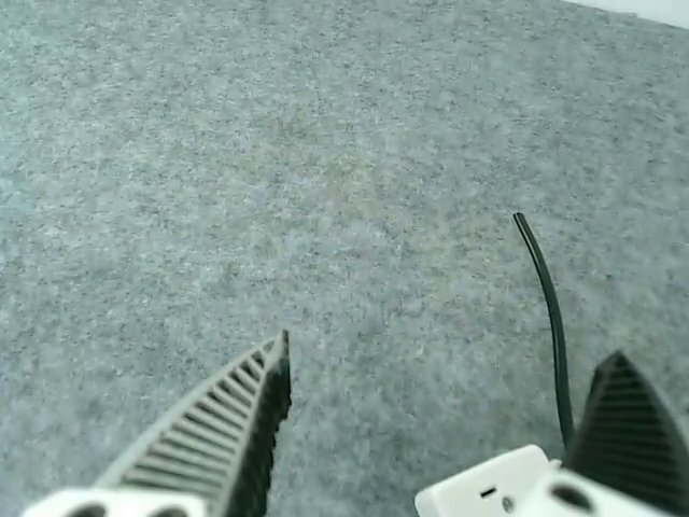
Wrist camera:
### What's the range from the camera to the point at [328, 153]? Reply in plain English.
That's 264 mm.

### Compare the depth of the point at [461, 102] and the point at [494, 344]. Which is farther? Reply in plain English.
The point at [461, 102] sits farther back.

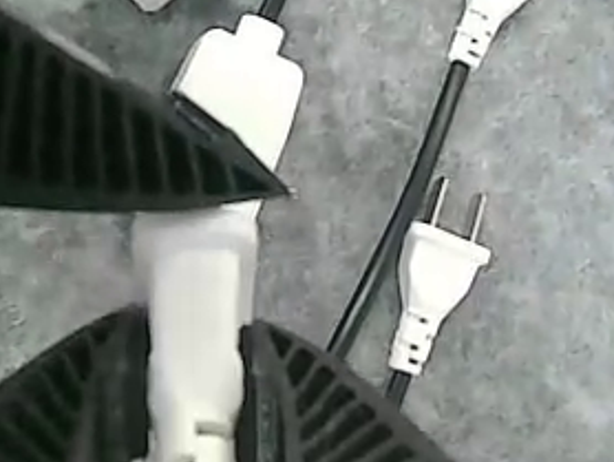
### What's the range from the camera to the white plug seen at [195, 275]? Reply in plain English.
That's 111 mm.

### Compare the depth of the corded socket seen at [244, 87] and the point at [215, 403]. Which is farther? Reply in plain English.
The corded socket seen at [244, 87] sits farther back.

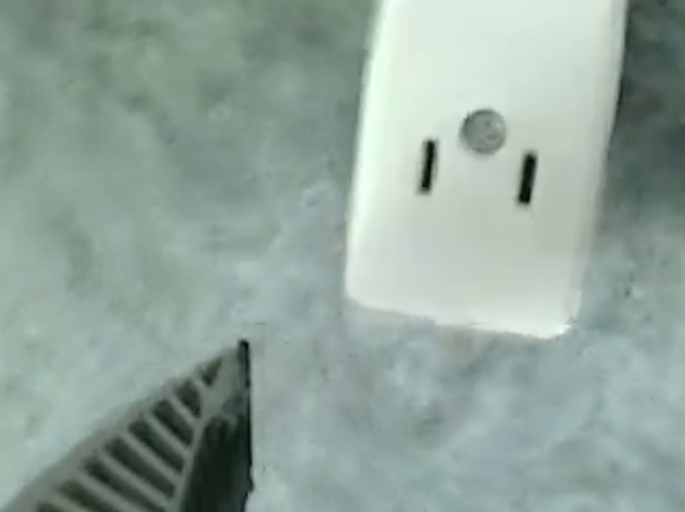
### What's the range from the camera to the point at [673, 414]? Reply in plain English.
That's 147 mm.

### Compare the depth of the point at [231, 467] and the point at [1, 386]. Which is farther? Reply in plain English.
The point at [1, 386] sits farther back.

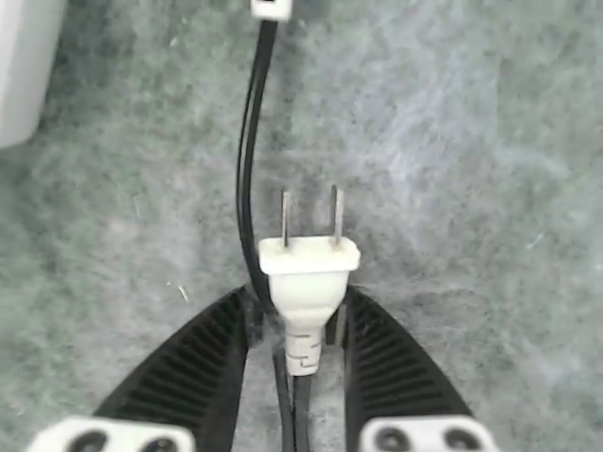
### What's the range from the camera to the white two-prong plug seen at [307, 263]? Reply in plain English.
That's 98 mm.

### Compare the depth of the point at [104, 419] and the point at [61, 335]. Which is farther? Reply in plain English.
The point at [61, 335] sits farther back.

